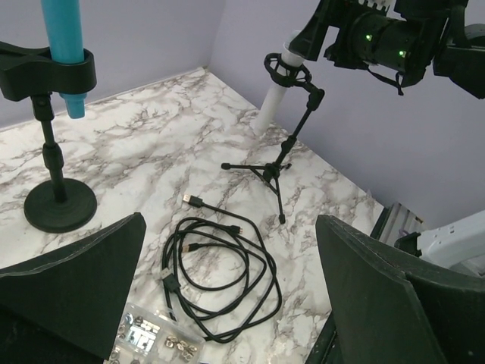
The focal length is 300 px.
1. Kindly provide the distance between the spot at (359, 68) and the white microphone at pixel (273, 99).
18.0cm.
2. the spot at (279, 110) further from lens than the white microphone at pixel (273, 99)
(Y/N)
Y.
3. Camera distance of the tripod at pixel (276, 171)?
67.9cm.
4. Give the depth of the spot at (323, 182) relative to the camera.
81.4cm.
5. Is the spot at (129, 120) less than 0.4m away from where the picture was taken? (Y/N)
N.
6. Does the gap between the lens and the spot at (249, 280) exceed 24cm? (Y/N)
Y.
